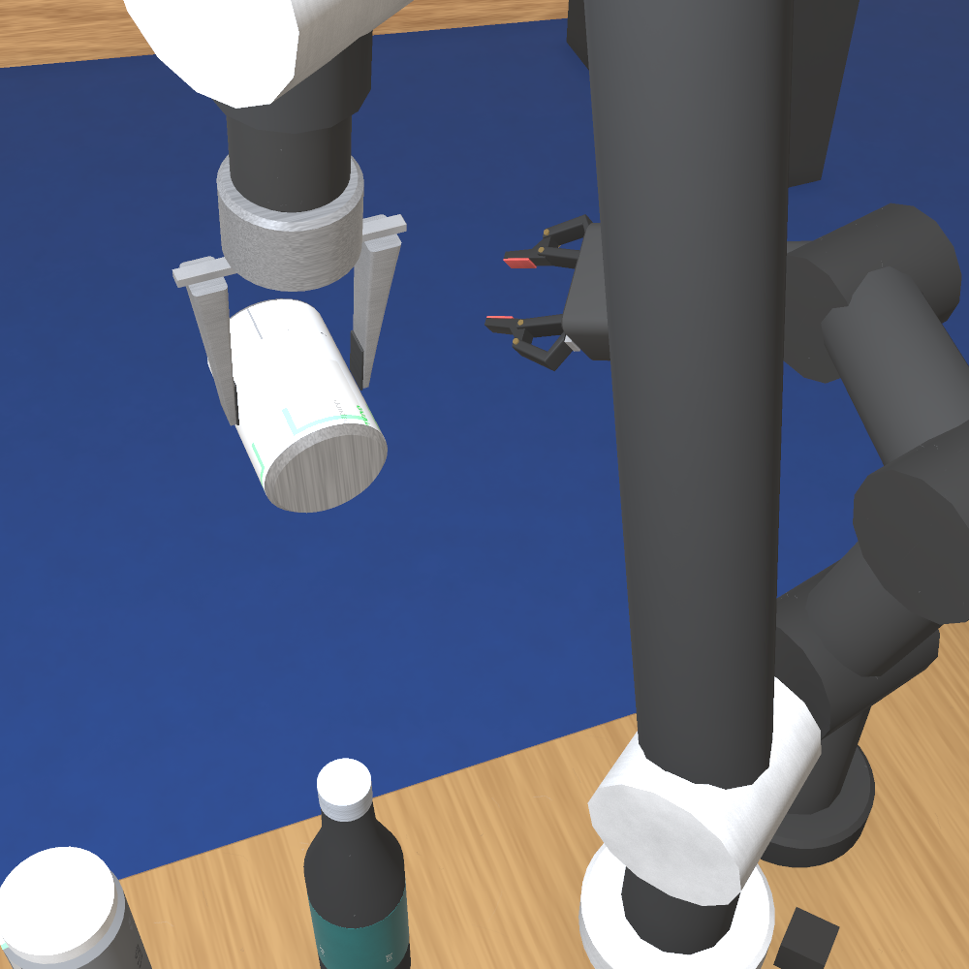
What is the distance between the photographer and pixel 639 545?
68.7cm

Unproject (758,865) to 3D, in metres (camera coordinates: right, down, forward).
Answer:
(0.186, 0.259, 0.979)

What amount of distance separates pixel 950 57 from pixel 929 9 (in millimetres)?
206

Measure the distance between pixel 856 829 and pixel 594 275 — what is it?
16.76 inches

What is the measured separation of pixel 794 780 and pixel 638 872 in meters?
0.11

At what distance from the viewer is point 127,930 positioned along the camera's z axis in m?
0.86

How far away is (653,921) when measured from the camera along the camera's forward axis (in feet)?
3.00

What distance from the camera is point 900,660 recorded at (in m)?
0.88

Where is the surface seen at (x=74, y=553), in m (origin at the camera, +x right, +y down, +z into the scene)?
(-0.613, 0.104, 2.155)

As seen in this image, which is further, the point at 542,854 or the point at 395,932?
the point at 542,854

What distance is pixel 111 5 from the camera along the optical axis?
301.0cm

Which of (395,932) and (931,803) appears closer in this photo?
(395,932)

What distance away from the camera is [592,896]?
3.148ft

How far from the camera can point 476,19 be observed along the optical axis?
318.7 centimetres

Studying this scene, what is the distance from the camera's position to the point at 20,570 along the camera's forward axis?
6.996ft

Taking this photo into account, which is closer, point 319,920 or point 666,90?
point 666,90

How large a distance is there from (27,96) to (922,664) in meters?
2.59

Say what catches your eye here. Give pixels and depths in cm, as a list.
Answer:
- bottle [356,877]: 83.0 cm
- cube [806,942]: 94.4 cm
